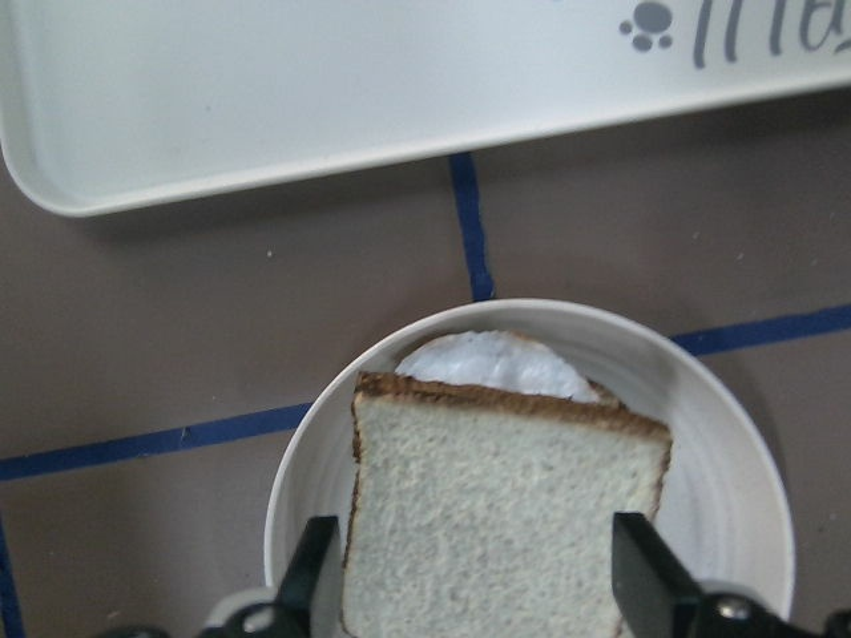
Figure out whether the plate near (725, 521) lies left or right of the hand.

right

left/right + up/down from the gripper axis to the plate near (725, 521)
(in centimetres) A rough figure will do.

10 cm to the right and 3 cm down

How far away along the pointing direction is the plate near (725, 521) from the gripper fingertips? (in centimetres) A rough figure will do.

8 cm

